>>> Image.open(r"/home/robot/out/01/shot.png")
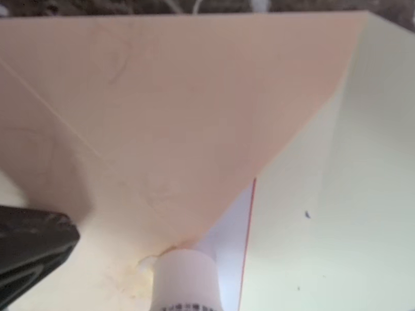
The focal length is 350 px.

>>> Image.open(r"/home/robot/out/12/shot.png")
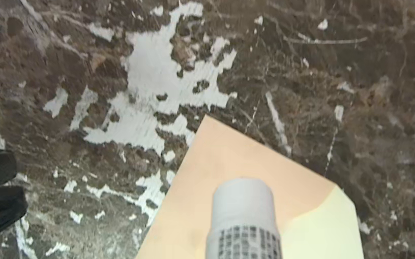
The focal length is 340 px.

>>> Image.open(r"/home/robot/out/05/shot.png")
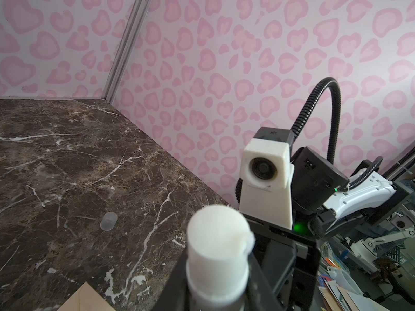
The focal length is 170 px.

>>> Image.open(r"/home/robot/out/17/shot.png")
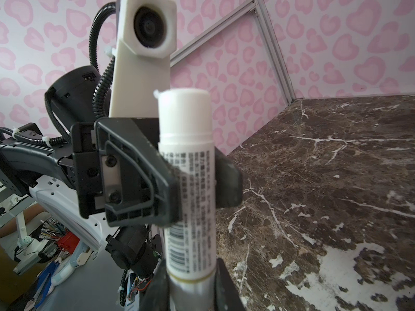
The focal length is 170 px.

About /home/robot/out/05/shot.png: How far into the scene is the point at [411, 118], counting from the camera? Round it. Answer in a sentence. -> It's roughly 51 cm from the lens.
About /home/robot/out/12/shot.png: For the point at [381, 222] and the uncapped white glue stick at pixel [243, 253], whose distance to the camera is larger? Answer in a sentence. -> The point at [381, 222] is the more distant one.
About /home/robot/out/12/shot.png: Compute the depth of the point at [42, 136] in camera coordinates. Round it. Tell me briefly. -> About 30 cm from the camera.
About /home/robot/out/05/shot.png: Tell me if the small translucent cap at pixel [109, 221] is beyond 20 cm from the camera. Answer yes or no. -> yes
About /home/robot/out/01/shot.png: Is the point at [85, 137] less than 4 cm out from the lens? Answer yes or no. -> no
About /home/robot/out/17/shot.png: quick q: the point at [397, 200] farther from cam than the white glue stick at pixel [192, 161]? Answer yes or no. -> yes
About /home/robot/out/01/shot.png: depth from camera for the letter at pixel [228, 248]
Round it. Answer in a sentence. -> It's 13 cm away.
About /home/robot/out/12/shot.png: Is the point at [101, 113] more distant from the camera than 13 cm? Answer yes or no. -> yes
